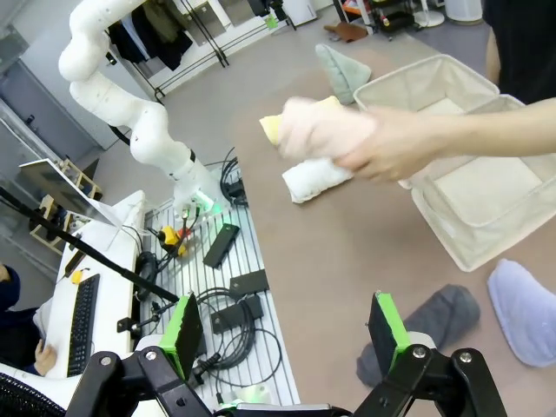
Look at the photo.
Operator: depth of the surface at column 473, row 37
Robot: ~85.9 inches.
Operator: Camera-wise, the surface at column 222, row 27 or the surface at column 129, row 257, which is closer?
Robot: The surface at column 129, row 257.
Operator: Which is the far one, the surface at column 362, row 315 or the surface at column 46, row 180?
Robot: The surface at column 46, row 180.
Operator: How far does the surface at column 27, row 115 lie from the point of view of this shot?
Robot: ~125.3 inches.
